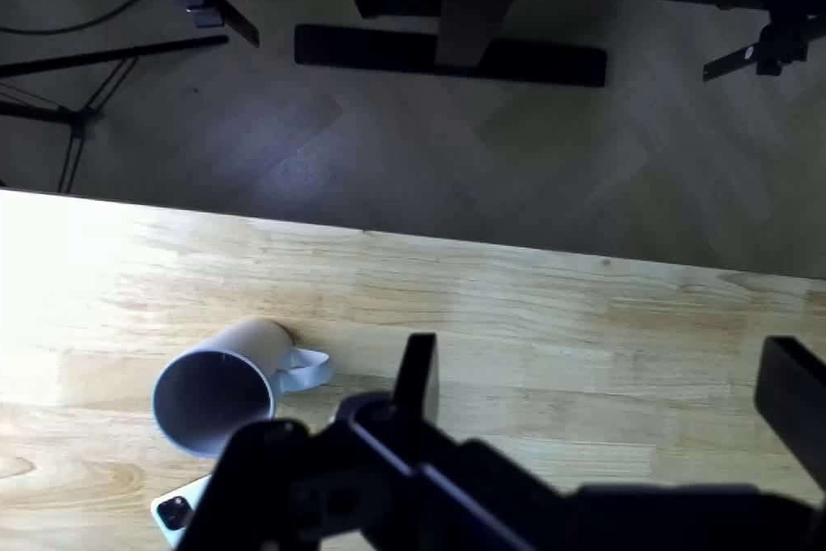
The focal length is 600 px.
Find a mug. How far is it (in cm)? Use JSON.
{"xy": [225, 384], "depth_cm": 54.1}
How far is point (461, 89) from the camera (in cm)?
122.7
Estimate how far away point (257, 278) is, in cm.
54.5
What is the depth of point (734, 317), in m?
0.605
